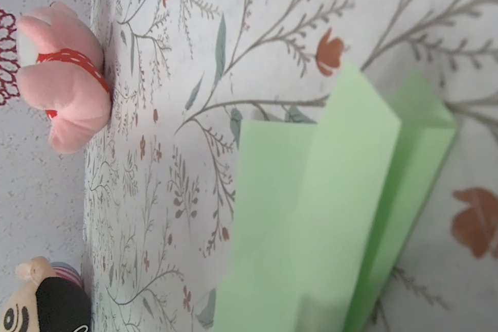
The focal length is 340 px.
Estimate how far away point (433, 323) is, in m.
0.068
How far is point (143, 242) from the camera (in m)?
0.252
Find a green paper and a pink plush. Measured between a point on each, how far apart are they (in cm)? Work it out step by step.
Green paper: at (434, 135), depth ~ 6.6 cm
Pink plush: at (62, 84), depth ~ 32.9 cm
Gap in the image plane ~ 25.8 cm
Depth gap = 32.9 - 6.6 = 26.3 cm
Total distance = sqrt(gap in the image plane**2 + depth gap**2) = sqrt(25.8**2 + 26.3**2) = 36.8 cm
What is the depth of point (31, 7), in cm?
58.1
